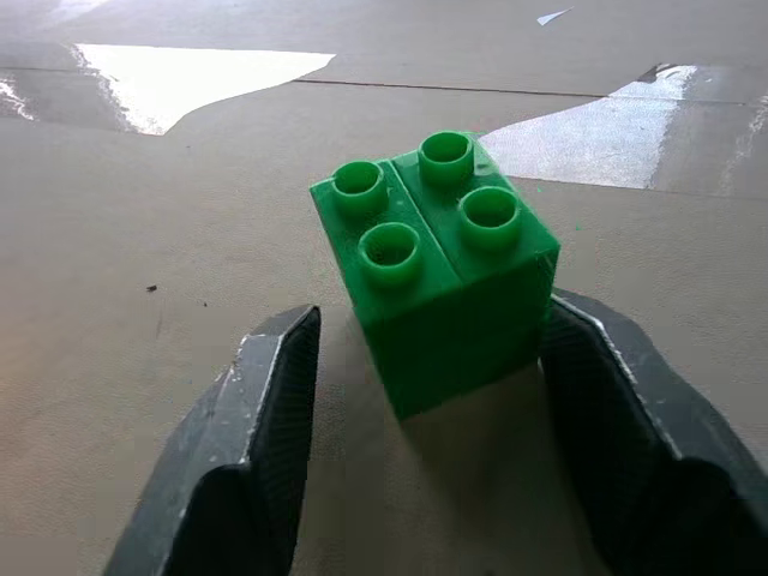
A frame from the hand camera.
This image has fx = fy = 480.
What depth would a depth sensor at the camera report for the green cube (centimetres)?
7.9

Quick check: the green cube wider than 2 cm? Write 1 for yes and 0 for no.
1

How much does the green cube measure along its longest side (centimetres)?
5.0

